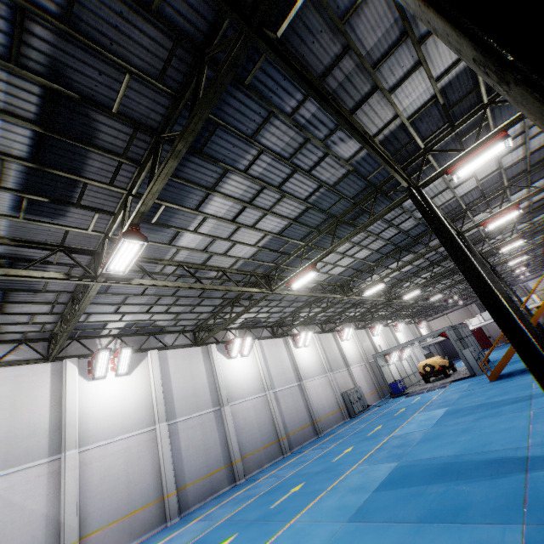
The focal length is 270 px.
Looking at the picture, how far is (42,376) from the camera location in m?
12.1

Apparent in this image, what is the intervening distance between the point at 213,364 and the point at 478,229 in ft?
65.0

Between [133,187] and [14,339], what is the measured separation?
424 inches

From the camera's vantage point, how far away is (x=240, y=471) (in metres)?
15.5

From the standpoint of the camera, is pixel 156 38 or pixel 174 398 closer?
pixel 156 38

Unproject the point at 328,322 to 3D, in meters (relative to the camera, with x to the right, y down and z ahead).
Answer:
(6.31, 5.64, 30.36)

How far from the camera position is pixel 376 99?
7.02 metres

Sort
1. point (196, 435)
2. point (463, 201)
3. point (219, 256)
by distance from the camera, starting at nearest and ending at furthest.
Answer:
point (219, 256) < point (463, 201) < point (196, 435)

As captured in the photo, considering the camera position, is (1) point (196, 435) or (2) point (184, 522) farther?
(1) point (196, 435)

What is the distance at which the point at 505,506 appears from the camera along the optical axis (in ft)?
18.4

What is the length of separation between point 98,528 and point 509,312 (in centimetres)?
1653

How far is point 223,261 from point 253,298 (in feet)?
18.3

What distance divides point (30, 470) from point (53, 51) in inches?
550

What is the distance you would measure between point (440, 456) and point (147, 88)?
43.6 feet

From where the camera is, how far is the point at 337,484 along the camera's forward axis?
9.96 meters

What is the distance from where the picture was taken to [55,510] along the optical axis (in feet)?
34.0

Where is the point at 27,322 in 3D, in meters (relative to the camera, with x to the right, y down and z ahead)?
(-10.04, 2.08, 11.18)

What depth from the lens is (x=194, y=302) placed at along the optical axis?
14.5 m

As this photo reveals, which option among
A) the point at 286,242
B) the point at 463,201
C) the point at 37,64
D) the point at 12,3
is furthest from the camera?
the point at 463,201

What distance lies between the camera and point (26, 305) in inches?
400

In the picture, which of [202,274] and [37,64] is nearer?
[37,64]

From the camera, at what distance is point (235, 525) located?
9.50 metres

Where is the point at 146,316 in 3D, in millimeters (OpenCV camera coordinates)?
(-6576, 2340, 14266)
